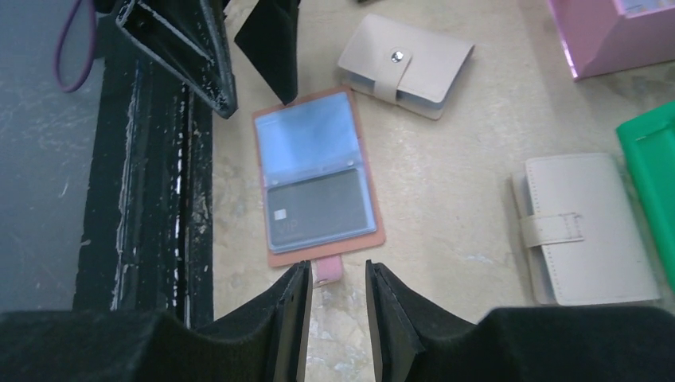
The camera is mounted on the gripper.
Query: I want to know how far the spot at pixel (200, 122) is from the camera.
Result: About 14.8 in
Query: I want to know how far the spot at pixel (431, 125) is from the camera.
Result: About 12.4 in
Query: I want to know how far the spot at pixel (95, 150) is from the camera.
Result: About 15.2 in
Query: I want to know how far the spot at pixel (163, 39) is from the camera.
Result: About 8.5 in
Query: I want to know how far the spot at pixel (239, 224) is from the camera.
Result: About 13.0 in
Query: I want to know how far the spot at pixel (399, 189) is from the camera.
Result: About 12.0 in
